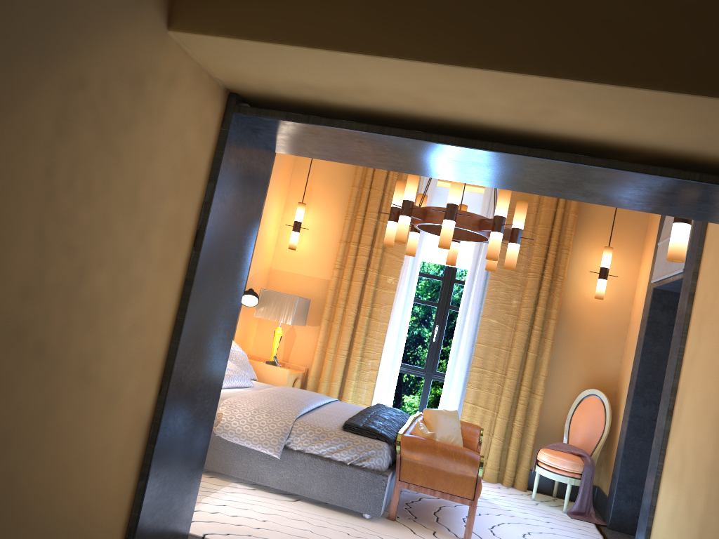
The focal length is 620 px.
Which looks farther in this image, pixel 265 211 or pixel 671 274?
pixel 265 211

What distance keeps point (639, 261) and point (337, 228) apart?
3.21 m

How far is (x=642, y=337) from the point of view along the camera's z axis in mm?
5602

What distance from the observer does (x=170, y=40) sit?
7.40 ft

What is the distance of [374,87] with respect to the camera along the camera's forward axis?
7.68 feet

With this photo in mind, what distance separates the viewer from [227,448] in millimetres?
4444

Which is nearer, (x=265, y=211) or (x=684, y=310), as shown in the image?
(x=684, y=310)

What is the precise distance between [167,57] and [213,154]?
0.55 m

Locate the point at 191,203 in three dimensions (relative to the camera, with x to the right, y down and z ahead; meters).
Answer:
(-0.71, -0.33, 2.63)

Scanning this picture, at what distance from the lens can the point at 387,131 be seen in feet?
8.54

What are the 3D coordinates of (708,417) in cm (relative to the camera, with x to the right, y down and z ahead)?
(213, 82, 379)

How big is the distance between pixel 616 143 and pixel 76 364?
2.12 metres

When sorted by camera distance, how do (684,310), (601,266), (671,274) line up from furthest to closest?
(601,266) → (671,274) → (684,310)

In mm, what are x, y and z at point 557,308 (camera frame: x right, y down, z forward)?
(2005, 262, 6292)

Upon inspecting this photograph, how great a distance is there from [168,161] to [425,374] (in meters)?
4.98

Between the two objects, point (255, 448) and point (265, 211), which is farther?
point (265, 211)

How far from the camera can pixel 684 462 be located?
13.3 feet

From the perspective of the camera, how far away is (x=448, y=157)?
2.73m

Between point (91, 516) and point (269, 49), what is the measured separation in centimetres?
186

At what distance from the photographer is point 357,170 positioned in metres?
6.84

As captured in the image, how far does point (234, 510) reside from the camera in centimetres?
387

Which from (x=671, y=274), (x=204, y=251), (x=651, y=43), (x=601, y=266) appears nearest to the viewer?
(x=651, y=43)

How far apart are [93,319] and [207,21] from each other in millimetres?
1117
